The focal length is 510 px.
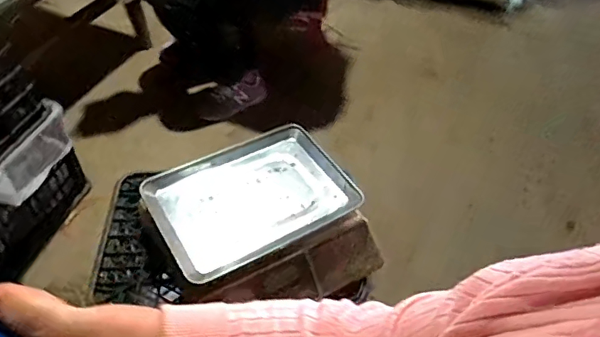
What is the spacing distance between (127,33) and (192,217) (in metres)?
1.210

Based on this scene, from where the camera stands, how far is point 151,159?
4.737 ft

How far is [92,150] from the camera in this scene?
1.356m

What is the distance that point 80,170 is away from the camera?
1.306 metres

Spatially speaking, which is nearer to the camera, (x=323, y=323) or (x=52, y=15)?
(x=323, y=323)

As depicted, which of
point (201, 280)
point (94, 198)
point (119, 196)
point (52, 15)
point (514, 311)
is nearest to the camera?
point (514, 311)

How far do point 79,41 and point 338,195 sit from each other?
1.388 m

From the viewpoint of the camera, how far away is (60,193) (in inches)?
48.67

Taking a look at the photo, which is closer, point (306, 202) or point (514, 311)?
point (514, 311)

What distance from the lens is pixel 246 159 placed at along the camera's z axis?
0.946 m

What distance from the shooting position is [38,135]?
3.731 ft

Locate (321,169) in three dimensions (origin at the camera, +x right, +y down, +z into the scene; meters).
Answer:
(0.039, 0.002, 0.911)

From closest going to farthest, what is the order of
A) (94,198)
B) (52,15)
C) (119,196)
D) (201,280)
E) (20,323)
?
1. (20,323)
2. (201,280)
3. (119,196)
4. (94,198)
5. (52,15)

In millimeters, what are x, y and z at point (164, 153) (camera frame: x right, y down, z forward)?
(-388, -42, 1460)

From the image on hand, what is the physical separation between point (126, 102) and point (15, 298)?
1468mm

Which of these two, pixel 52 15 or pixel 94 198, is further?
pixel 52 15

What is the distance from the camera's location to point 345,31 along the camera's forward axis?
179.4cm

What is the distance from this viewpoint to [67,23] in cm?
180.9

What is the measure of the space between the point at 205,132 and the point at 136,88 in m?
0.411

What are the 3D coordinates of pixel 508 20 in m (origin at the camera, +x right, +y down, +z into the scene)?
(0.752, -0.534, 1.838)

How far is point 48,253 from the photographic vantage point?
120.7 cm

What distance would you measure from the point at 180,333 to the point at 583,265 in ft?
0.946

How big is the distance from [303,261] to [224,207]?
6.49 inches
